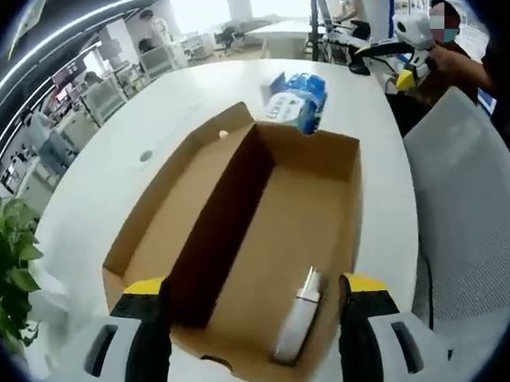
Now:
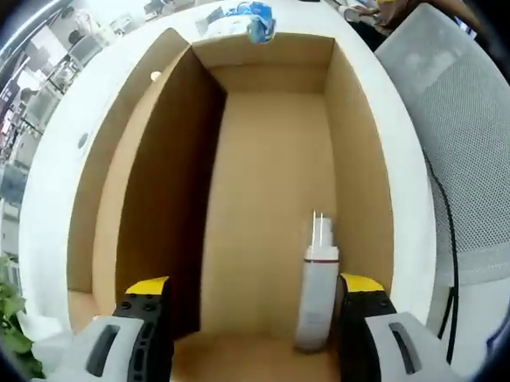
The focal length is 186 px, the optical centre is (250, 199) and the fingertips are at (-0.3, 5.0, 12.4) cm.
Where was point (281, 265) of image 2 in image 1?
[278, 297]
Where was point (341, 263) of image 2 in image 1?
[319, 304]
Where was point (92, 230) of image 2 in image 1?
[143, 229]
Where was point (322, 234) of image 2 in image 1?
[312, 282]
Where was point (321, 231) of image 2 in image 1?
[312, 280]
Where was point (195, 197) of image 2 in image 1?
[232, 237]
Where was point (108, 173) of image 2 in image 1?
[167, 195]
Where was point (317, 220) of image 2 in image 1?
[312, 273]
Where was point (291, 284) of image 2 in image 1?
[280, 313]
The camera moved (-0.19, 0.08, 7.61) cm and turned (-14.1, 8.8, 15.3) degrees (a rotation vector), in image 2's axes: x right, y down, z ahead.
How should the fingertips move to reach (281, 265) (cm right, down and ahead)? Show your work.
Same point in image 1: (278, 297)
Lens distortion: too large to triangulate
Depth by eye ≈ 15.7 cm
Right of the camera ≈ 2.8 cm
Down from the camera ≈ 5.9 cm
From the fingertips = (right, down, depth) − fingertips = (2.8, 5.9, 15.7) − (-0.3, 5.0, 12.4) = (3.1, 0.9, 3.3) cm
Between the fingers? no
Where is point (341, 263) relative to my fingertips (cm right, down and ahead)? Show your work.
Same point in image 1: (319, 304)
Lens distortion: too large to triangulate
Depth by eye ≈ 14.3 cm
Right of the camera ≈ 8.1 cm
Down from the camera ≈ 5.7 cm
From the fingertips = (right, down, depth) − fingertips = (8.1, 5.7, 14.3) − (-0.3, 5.0, 12.4) = (8.4, 0.7, 1.9) cm
Between the fingers? no
